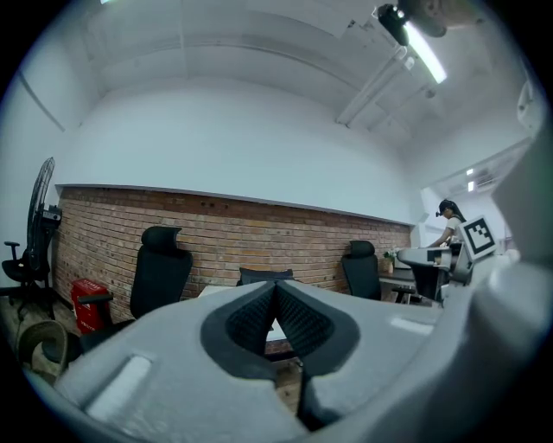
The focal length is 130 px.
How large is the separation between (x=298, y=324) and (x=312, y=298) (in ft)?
0.077

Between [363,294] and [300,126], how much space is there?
1797 millimetres

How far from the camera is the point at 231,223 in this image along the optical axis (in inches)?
38.84

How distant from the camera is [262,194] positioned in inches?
37.55

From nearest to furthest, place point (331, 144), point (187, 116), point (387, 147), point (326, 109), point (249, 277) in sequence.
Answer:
1. point (249, 277)
2. point (187, 116)
3. point (331, 144)
4. point (326, 109)
5. point (387, 147)

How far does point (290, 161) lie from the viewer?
107.9 cm

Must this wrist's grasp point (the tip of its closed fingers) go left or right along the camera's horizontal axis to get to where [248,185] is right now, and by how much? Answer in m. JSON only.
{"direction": "left", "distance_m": 0.212}

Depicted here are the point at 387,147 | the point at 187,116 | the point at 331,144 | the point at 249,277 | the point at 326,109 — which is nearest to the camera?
the point at 249,277

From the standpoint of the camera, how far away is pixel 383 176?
152.3cm

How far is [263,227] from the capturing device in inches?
41.43

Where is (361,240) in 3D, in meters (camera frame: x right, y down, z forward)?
(0.991, 0.241, 1.345)

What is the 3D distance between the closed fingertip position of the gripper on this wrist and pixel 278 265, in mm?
969

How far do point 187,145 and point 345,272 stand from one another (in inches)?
68.33

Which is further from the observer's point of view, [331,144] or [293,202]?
[331,144]

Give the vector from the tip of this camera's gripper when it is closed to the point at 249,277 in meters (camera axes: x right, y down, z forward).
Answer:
(-0.147, 0.248, 0.528)

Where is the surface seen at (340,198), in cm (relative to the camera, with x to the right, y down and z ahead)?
(61.0, -19.9, 116.5)

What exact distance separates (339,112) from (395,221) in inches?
71.03

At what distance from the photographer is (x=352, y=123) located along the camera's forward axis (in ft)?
4.735

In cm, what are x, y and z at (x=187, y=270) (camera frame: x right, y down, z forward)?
(-50.5, 29.0, 62.9)

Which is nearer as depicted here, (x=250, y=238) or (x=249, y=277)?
(x=249, y=277)

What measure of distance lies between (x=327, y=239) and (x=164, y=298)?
1338mm

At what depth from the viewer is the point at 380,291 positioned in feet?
3.437

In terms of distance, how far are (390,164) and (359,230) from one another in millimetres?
1503

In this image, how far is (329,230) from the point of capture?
1.231m

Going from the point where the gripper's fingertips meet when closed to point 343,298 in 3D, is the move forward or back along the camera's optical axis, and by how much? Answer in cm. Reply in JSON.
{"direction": "back", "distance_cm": 3.7}

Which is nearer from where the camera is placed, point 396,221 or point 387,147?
point 396,221

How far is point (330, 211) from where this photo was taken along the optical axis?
1.173 m
